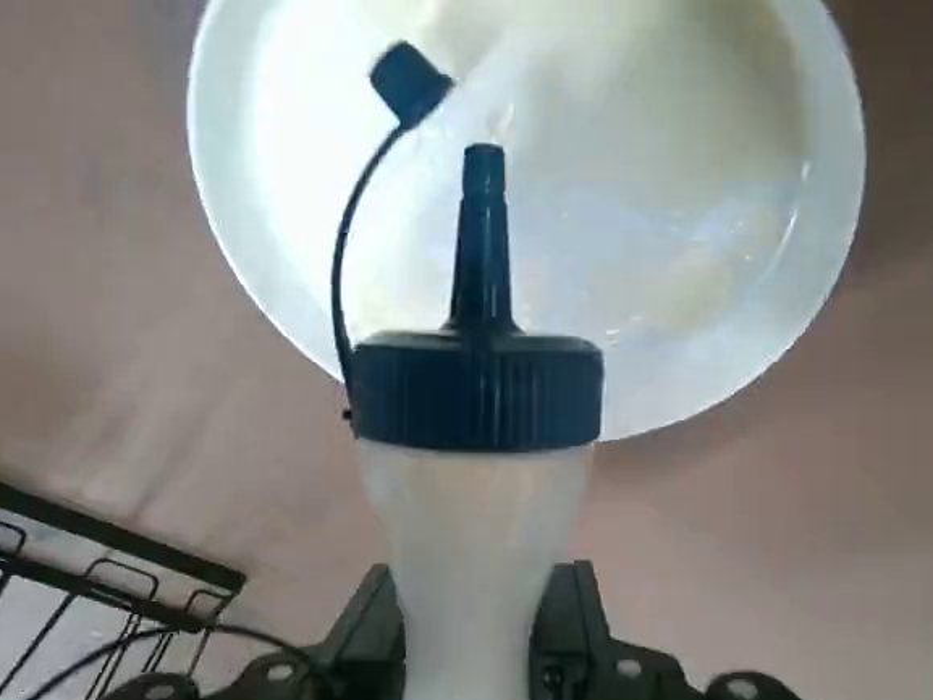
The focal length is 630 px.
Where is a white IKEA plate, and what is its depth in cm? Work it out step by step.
Position in the image: (683, 136)
Opposite edges: (211, 219), (856, 219)
Apparent size = 856 − 211 = 645 px
Real size ≈ 18.1 cm
Distance = focal length × real size ÷ apparent size = 630 × 18.1 ÷ 645 = 17.7 cm
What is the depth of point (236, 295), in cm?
23.8
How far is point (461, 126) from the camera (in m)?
0.176
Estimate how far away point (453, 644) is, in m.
0.110
